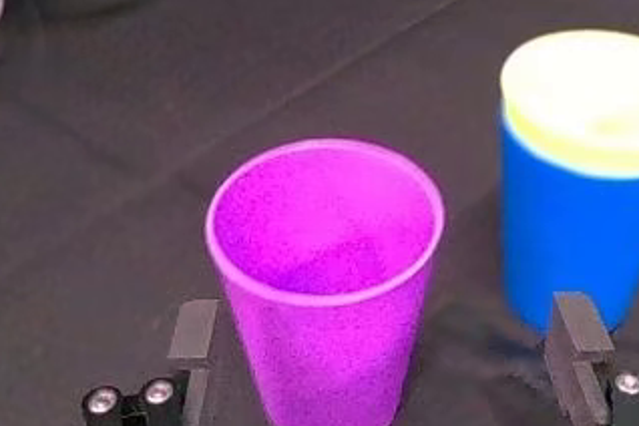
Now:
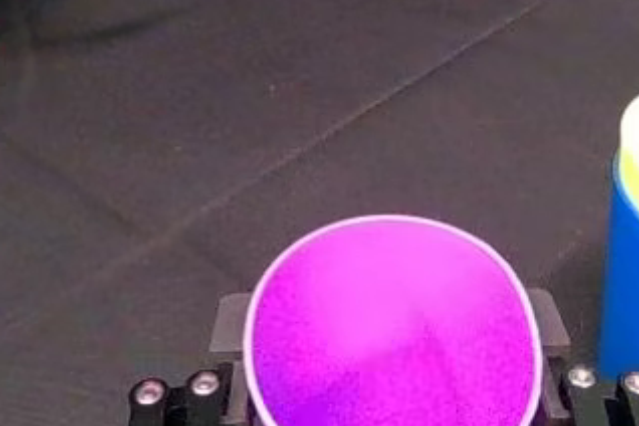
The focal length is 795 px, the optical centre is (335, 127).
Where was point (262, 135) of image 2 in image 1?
[242, 94]
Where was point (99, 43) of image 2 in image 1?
[100, 18]
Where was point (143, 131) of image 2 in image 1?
[140, 92]
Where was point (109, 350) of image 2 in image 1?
[115, 262]
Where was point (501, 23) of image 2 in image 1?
out of view
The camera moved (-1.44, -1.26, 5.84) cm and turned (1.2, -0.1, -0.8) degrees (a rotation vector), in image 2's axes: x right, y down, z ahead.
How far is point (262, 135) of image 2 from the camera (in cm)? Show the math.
In image 1: (242, 94)
Lens distortion: small
With the camera's turn undone = (242, 94) rotated by (-1.2, 0.1, 0.8) degrees = (244, 109)
Shift in y = 109 − 135 = -26 px
Pixels from centre = 109 − 127 = -18 px
Depth = (focal length × move down − pixels from centre × move ahead) / shift = (795 × (-1.26) − (-18) × 5.84) / (-26) = (-1001.7 − (-105.12)) / (-26) = -896.58 / (-26) = 34.5 cm
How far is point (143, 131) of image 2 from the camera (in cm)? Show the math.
In image 1: (140, 92)
Lens distortion: small
With the camera's turn undone = (140, 92) rotated by (-1.2, 0.1, 0.8) degrees = (142, 106)
Shift in y = 106 − 131 = -25 px
Pixels from centre = 106 − 127 = -21 px
Depth = (focal length × move down − pixels from centre × move ahead) / shift = (795 × (-1.26) − (-21) × 5.84) / (-25) = (-1001.7 − (-122.64)) / (-25) = -879.06 / (-25) = 35.2 cm
